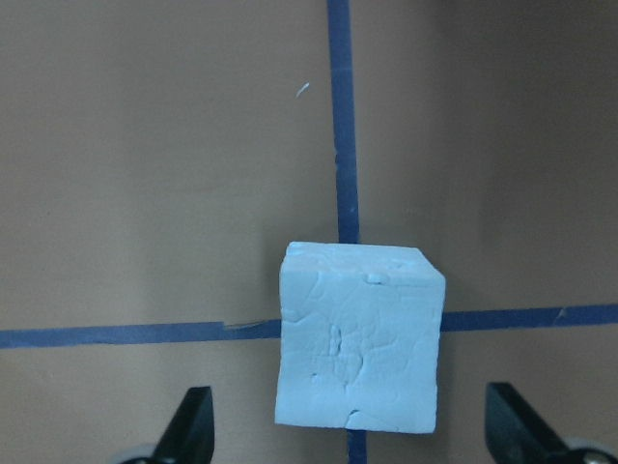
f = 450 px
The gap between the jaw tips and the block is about 3.3 centimetres.
